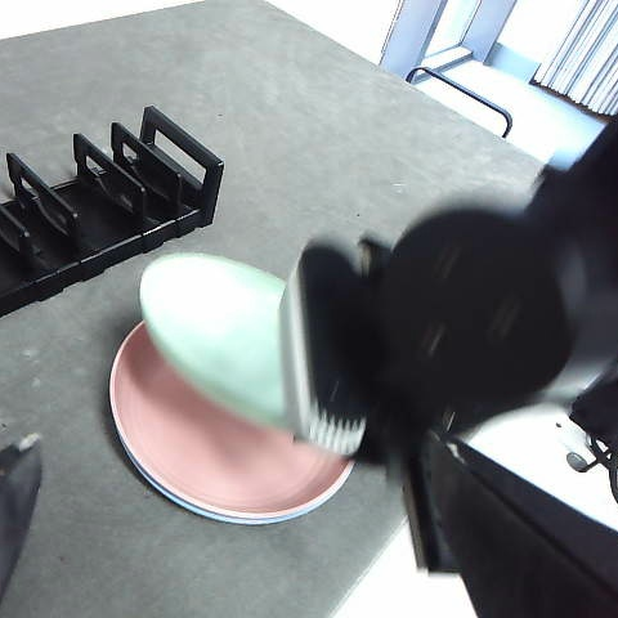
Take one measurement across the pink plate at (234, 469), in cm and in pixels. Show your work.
True size ~ 17.4 cm
Opposite edges: (111, 379), (309, 509)
Size in pixels = sqrt((309 - 111)**2 + (509 - 379)**2) = 237 px
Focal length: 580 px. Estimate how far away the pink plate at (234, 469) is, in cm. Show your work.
Distance from the camera = focal length * true size / size in pixels = 580 * 17.4 / 237 = 42.6 cm
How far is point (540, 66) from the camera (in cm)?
335.2
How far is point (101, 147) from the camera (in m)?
0.705
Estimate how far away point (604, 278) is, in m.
0.173
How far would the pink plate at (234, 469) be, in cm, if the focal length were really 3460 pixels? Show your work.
Distance from the camera = focal length * true size / size in pixels = 3460 * 17.4 / 237 = 254.0 cm
